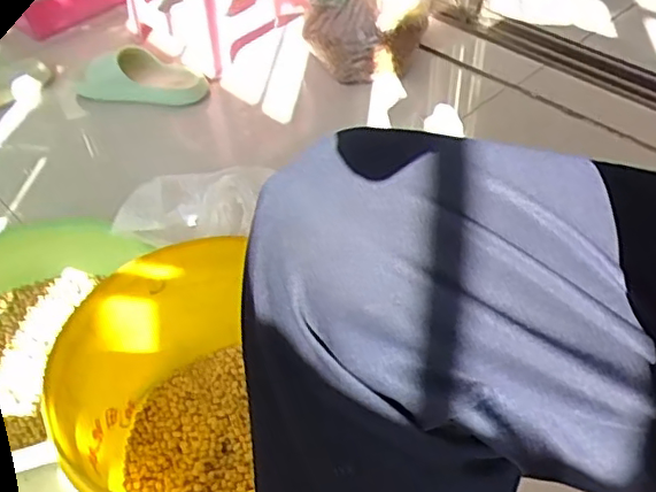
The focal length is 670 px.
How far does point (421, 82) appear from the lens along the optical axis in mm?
1240

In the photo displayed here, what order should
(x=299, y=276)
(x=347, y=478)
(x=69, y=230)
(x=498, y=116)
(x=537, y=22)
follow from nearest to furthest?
1. (x=299, y=276)
2. (x=347, y=478)
3. (x=69, y=230)
4. (x=498, y=116)
5. (x=537, y=22)

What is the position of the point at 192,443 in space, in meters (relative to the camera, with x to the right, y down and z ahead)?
(-0.132, 0.191, 0.646)

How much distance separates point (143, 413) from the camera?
668mm

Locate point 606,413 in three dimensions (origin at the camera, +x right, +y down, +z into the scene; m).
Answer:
(0.120, 0.072, 0.288)

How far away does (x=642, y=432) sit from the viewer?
11.46 inches

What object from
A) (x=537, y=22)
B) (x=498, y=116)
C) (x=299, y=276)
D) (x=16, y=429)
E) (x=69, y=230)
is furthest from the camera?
(x=537, y=22)

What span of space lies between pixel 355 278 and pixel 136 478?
0.459m

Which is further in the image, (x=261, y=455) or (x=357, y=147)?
(x=261, y=455)

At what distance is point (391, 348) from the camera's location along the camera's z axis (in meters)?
0.281

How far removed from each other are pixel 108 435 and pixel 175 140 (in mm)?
667

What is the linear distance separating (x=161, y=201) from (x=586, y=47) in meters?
0.881

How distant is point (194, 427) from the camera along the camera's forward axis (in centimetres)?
65.4

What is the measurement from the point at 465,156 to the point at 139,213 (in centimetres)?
59.2

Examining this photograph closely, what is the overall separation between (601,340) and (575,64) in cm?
103.8

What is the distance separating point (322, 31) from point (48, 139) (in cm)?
85.7

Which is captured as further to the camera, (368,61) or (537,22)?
(537,22)

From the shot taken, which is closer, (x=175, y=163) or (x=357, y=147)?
(x=357, y=147)

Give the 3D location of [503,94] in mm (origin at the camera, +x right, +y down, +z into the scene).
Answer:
(307, -263, 1162)

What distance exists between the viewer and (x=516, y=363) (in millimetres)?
279

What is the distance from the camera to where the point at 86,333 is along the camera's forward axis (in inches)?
22.81

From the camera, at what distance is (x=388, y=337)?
0.278 metres

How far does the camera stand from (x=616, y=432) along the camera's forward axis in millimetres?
292
